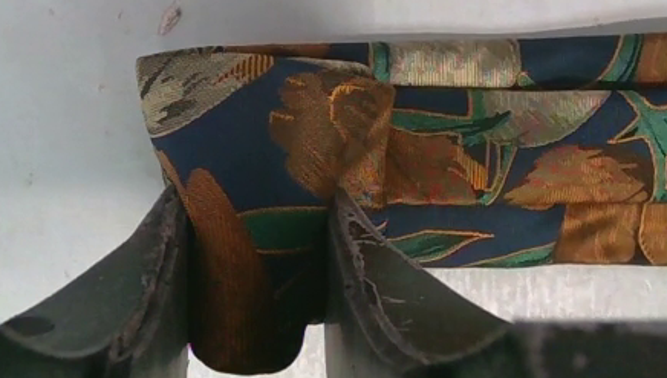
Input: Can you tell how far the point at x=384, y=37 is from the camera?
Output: ~18.3 cm
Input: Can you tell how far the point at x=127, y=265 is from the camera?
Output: ~9.5 cm
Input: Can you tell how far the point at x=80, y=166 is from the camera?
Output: ~17.9 cm
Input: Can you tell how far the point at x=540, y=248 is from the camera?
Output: ~19.8 cm
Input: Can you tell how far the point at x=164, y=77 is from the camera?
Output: ~11.7 cm
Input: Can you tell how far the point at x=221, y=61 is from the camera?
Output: ~11.4 cm
